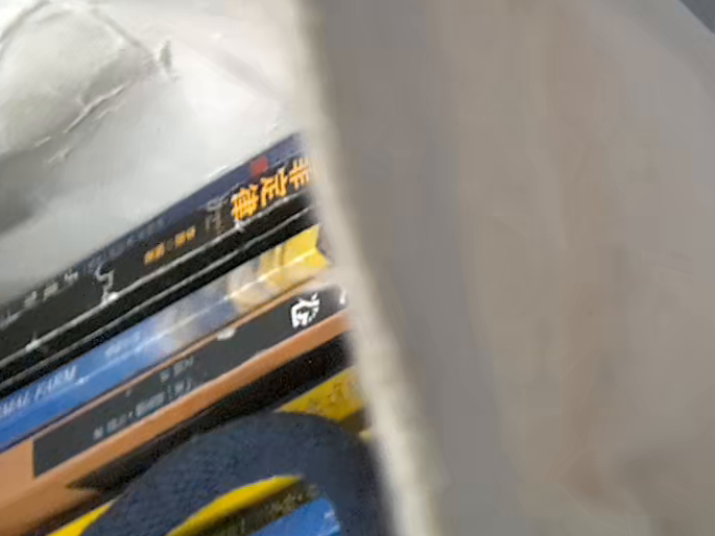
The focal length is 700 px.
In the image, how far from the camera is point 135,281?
7.99 inches

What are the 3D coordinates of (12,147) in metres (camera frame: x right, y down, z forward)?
(-0.079, -0.030, 0.214)

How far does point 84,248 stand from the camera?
9.30 inches

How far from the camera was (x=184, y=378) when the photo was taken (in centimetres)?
19.1

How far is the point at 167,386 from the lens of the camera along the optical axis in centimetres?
19.4

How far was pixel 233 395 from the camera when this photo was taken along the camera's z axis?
0.184m

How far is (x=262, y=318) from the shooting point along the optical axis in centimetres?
18.3

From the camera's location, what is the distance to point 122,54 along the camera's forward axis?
20.2 centimetres

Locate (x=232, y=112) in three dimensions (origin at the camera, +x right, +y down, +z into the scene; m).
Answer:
(-0.030, -0.039, 0.206)

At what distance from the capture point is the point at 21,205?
225 mm

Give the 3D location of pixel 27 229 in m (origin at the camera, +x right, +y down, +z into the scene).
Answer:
(-0.081, -0.011, 0.230)

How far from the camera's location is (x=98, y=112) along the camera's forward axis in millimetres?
213
